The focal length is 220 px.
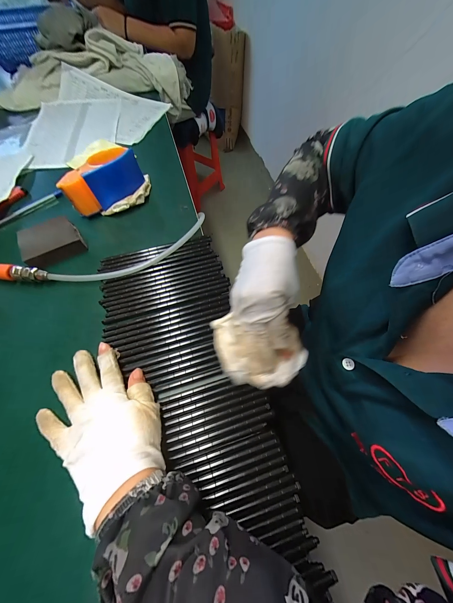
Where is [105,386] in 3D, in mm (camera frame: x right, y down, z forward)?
(-131, 91, 235)

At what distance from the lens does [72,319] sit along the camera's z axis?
298 mm

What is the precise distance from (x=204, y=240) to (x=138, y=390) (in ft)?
0.778

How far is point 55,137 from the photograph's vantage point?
0.533 metres

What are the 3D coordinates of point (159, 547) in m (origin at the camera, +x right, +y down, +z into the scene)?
(-0.042, 0.153, 0.136)

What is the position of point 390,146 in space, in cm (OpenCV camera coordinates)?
(15.1, -14.3, 20.2)

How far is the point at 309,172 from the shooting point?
10.44 inches

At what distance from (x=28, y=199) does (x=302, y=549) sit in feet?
2.175

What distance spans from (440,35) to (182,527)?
40.58 inches

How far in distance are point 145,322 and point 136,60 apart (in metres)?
0.820

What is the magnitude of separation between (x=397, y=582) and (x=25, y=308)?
0.784 meters

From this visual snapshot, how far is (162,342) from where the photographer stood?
277mm

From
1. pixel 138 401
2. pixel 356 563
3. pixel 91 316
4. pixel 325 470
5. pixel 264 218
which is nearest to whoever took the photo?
pixel 138 401

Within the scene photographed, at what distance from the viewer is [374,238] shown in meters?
0.202

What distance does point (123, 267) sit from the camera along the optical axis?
1.086 ft

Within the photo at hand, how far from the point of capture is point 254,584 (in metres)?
0.126

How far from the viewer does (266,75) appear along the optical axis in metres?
0.520

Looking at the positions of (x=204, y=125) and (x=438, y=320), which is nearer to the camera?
(x=438, y=320)

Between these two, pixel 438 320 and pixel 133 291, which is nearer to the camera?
pixel 438 320

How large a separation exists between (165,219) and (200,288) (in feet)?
0.598

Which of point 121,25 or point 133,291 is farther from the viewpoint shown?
point 121,25

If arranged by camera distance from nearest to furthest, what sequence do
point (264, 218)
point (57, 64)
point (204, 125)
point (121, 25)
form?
point (264, 218), point (57, 64), point (121, 25), point (204, 125)

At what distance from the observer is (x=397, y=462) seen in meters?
0.153
